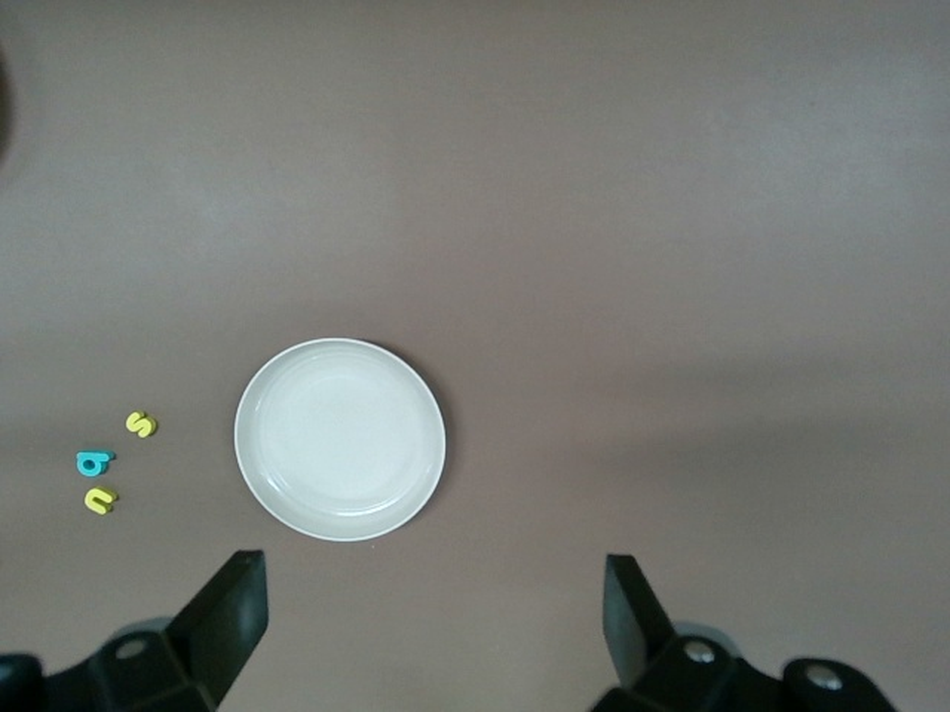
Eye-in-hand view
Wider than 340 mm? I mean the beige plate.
No
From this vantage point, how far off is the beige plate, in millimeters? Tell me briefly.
About 557 mm.
